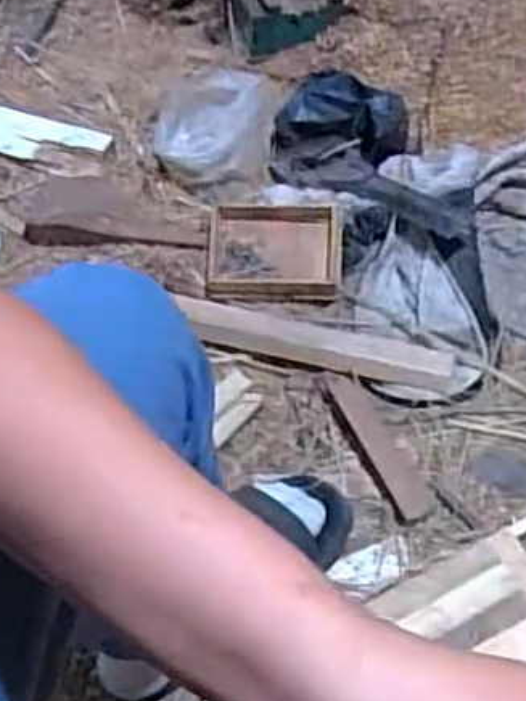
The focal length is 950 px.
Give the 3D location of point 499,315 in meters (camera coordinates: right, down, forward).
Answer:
(0.277, -0.040, 1.092)

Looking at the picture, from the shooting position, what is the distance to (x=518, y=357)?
1.077 meters

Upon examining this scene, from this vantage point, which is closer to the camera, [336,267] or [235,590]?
[235,590]

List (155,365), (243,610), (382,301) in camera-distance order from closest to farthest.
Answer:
(243,610) → (155,365) → (382,301)

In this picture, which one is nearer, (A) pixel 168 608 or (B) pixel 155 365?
(A) pixel 168 608

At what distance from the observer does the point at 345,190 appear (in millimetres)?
1159

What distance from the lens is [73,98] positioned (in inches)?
53.32

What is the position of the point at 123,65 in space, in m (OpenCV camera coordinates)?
(-0.200, -0.413, 1.381)

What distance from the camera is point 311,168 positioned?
1.194m

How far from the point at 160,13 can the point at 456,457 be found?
2.662 feet

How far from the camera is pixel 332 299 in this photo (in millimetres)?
1115

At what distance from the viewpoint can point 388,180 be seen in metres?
1.150

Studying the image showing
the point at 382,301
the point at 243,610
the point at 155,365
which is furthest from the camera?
the point at 382,301

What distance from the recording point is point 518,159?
46.19 inches

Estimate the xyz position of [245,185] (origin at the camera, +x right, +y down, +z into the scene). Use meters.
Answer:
(-0.021, -0.212, 1.218)

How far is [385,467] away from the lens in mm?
1040

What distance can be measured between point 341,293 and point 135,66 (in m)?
0.514

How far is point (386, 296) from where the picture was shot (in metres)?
1.106

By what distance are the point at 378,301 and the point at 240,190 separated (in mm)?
248

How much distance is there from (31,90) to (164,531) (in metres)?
1.174

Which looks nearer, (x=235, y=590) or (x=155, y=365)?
(x=235, y=590)

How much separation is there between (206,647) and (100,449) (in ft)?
0.280

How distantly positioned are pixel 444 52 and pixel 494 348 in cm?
47.5
